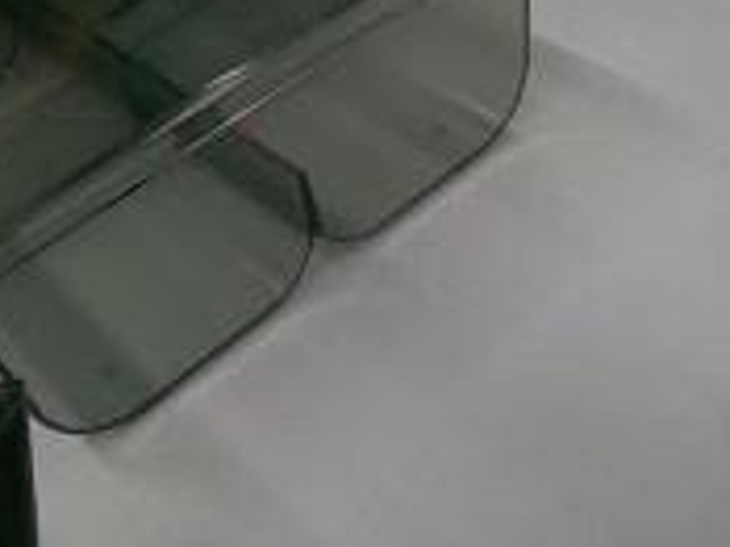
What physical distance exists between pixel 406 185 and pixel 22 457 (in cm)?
11.9

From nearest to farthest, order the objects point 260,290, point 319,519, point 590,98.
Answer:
1. point 319,519
2. point 260,290
3. point 590,98

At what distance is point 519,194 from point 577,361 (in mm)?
43

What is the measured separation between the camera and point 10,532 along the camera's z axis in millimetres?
79

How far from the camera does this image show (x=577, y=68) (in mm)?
213

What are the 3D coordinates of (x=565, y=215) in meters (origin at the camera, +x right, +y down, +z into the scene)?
(0.040, -0.011, 0.182)

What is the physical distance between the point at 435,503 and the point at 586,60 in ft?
0.39

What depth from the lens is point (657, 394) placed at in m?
0.15

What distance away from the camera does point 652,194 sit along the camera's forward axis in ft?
0.60

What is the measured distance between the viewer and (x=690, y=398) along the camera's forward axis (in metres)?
0.15

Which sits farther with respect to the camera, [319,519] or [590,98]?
[590,98]

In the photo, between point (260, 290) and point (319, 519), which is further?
point (260, 290)

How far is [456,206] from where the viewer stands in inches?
7.37

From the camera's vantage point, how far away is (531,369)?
0.16m

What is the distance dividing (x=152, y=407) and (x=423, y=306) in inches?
2.10

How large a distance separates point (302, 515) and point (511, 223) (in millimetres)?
73

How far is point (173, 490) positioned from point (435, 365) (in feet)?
0.17

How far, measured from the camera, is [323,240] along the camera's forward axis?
0.612 feet

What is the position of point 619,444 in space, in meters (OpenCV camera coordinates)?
(0.041, 0.028, 0.145)

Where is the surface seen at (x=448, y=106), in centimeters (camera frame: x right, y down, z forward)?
(1.7, -3.4, 18.8)

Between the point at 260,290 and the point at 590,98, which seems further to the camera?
the point at 590,98

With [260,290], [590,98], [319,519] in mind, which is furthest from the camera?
[590,98]

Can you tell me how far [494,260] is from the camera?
17.6 centimetres
